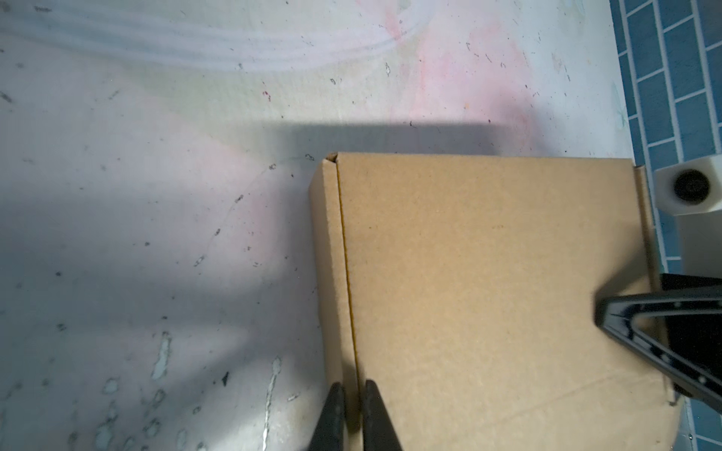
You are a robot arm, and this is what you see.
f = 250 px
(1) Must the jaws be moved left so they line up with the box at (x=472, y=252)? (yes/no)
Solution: no
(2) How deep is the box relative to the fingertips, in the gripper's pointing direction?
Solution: 0.050m
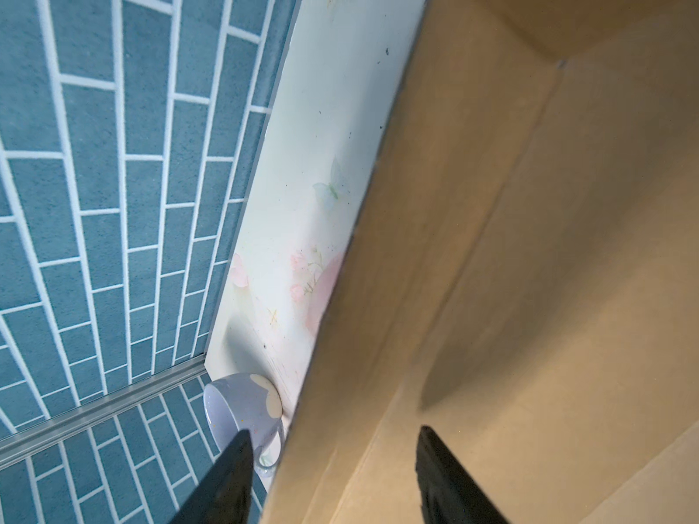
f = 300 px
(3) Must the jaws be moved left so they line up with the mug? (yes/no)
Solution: yes
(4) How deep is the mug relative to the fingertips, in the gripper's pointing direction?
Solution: 0.212m
